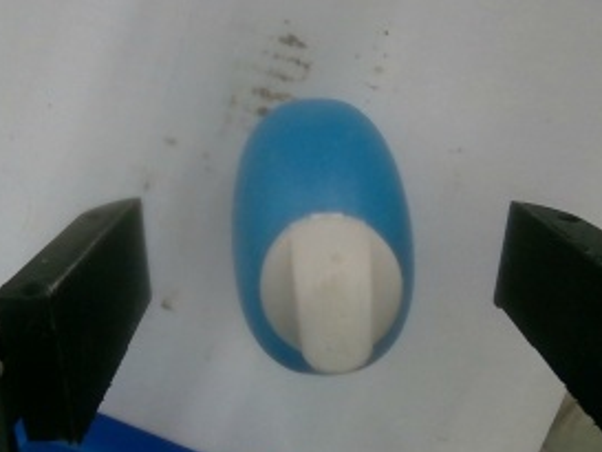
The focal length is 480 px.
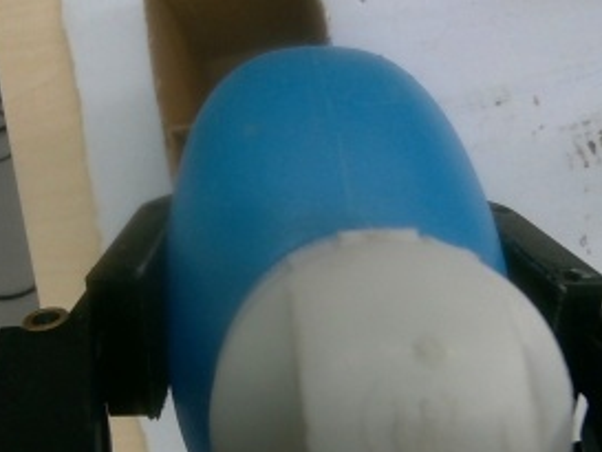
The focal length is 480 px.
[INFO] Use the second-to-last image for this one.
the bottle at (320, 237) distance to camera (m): 0.110
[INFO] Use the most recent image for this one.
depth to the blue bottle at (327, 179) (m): 0.074
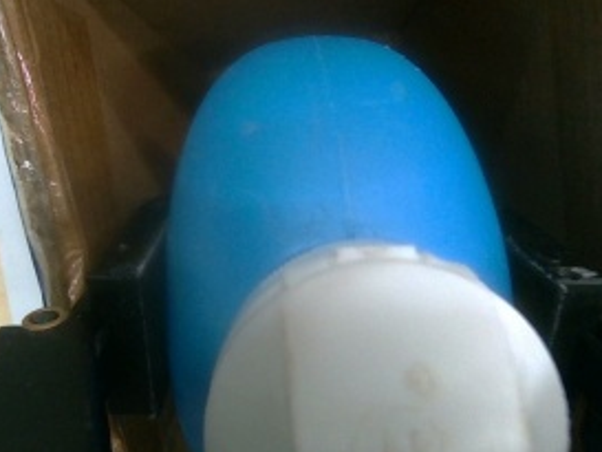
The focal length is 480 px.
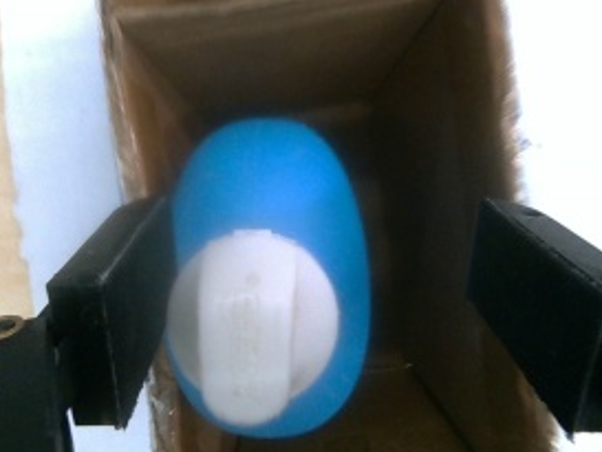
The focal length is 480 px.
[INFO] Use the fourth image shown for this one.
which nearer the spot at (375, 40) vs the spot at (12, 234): spot at (375, 40)
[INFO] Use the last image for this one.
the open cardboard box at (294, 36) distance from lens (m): 0.144
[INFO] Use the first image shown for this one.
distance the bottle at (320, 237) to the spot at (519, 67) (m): 0.240
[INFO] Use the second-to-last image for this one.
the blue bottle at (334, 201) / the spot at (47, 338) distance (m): 0.046
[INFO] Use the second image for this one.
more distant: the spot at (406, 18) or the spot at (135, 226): spot at (406, 18)
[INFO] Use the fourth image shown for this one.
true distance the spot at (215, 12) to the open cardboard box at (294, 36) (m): 0.033
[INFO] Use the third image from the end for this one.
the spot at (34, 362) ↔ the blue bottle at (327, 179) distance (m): 0.049
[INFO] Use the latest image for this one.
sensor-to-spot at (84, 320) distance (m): 0.068
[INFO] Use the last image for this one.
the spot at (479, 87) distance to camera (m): 0.134
